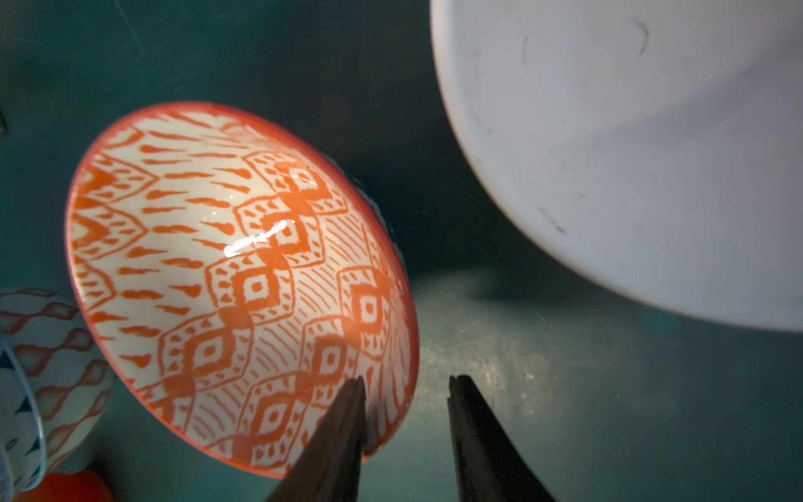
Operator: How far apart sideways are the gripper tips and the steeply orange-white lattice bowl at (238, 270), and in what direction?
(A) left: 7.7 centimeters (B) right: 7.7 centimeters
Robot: A
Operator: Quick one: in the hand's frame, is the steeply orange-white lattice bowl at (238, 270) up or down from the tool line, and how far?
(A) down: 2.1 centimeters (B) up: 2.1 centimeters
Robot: B
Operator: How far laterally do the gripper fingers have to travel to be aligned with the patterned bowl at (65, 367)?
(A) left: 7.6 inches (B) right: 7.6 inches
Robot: A
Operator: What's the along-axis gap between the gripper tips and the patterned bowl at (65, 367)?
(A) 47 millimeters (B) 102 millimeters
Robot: A
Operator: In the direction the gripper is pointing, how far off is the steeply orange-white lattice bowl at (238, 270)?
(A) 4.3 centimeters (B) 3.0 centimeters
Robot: A
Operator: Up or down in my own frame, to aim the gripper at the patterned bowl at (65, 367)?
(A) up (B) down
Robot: B
